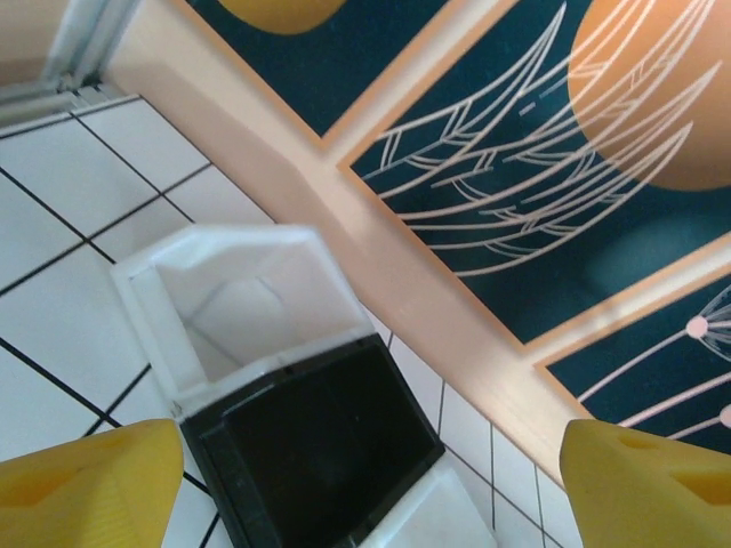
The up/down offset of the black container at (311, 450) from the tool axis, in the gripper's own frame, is 21.0 cm down.
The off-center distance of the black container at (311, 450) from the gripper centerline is 4.4 cm left.
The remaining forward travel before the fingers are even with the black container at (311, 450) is 19.0 cm.
